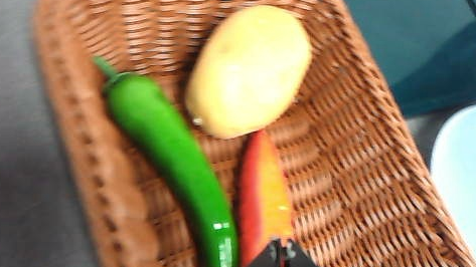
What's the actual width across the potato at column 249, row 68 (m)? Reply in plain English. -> The potato at column 249, row 68 is approximately 0.062 m in width.
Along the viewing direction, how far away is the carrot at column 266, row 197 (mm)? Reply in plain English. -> Measured from the camera, the carrot at column 266, row 197 is 261 mm away.
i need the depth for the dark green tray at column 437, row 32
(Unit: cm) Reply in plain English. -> Seen from the camera, the dark green tray at column 437, row 32 lies at a depth of 44.4 cm.
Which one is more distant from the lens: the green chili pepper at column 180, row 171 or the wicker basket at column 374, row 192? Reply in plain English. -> When the green chili pepper at column 180, row 171 and the wicker basket at column 374, row 192 are compared by camera distance, the farther is the wicker basket.
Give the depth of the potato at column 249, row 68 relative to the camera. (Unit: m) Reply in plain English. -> Along the camera's viewing axis, the potato at column 249, row 68 is 0.253 m out.
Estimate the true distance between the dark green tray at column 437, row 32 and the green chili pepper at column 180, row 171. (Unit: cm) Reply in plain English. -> Taking depth into account, the dark green tray at column 437, row 32 and the green chili pepper at column 180, row 171 are 31.4 cm apart.
